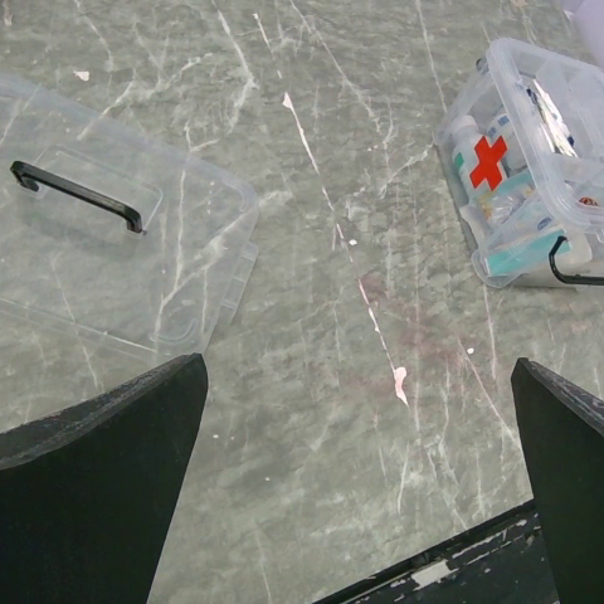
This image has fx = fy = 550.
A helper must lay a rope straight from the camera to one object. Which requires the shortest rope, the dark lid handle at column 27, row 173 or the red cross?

The dark lid handle.

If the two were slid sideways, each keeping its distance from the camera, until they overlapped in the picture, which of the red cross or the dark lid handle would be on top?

The dark lid handle.

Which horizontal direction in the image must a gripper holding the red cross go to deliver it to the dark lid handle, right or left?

Left.

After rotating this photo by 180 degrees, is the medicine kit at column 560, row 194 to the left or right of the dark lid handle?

Left.

